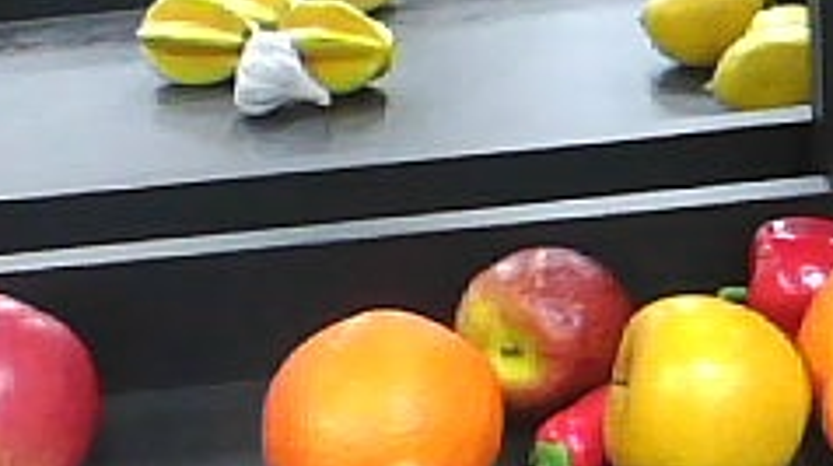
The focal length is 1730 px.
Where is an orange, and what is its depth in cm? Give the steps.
Location: (383, 425)
Endpoints: (264, 429), (502, 429)
Apparent size = 502 - 264 = 238 px
Physical size ≈ 9.1 cm
Distance = focal length × physical size / apparent size = 1730 × 9.1 / 238 = 66.1 cm
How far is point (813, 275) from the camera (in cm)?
73.2
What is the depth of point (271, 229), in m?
0.91
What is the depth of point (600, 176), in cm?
89.5
